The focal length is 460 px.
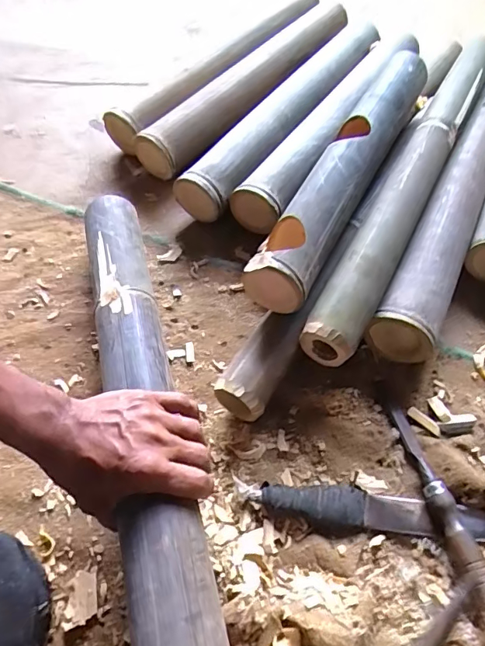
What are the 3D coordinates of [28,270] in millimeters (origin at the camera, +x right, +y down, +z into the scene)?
(-294, -72, 629)

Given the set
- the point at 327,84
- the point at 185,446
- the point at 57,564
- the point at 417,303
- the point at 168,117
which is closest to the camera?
the point at 185,446

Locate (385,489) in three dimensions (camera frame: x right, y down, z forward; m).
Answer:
(0.148, 0.172, 0.478)

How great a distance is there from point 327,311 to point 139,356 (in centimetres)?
20.3

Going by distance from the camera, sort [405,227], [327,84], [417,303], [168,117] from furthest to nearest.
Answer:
[327,84] > [168,117] > [405,227] > [417,303]

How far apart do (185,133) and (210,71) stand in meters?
0.152

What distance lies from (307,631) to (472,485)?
0.708 feet

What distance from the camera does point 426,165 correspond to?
24.01 inches

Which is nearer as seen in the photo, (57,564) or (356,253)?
(57,564)

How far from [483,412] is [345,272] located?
225 mm

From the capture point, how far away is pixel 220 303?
605 millimetres

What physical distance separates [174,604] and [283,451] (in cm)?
20.1

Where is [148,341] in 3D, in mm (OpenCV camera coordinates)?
(-99, 19, 483)

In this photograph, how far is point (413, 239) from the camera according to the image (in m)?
0.569

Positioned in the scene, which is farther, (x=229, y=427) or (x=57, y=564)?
(x=229, y=427)

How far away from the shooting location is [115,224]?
0.581 metres

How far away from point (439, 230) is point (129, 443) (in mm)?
445

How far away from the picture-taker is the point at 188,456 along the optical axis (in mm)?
398

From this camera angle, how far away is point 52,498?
1.554 ft

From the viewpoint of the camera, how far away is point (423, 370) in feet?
1.779

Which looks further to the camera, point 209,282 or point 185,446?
point 209,282

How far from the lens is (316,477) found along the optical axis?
0.489 m

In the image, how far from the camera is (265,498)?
46.2 cm
